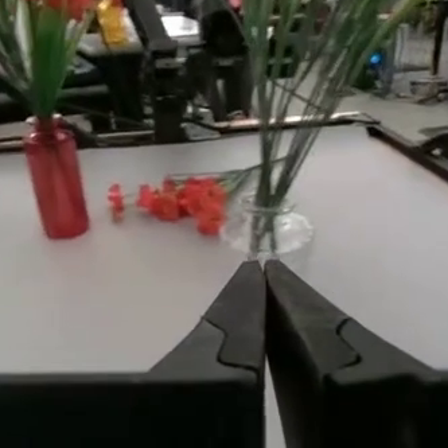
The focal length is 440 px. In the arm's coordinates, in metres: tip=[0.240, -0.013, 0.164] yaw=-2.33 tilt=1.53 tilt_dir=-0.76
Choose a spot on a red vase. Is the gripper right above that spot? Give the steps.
Red vase: pixel (49, 143)
Where the gripper would land: below the picture
Error right in the picture ≈ -0.194 m
Error up in the picture ≈ 0.363 m
Picture right, in the arm's axes = (cos(yaw), sin(yaw)) = (cos(-2.33), sin(-2.33)) = (-0.688, -0.725)
Picture up, in the arm's axes = (-sin(yaw), cos(yaw)) = (0.725, -0.688)
Move = error right · picture right + error up · picture up = -0.194 · (-0.688, -0.725) + 0.363 · (0.725, -0.688) = (0.397, -0.109) m
New position = tip + move = (0.240, -0.013) + (0.397, -0.109) = (0.637, -0.122) m
Length of the move = √(0.397² + (-0.109)²) = 0.412 m
Lined up (within 0.02 m)? 0.412 ≥ 0.02, so no
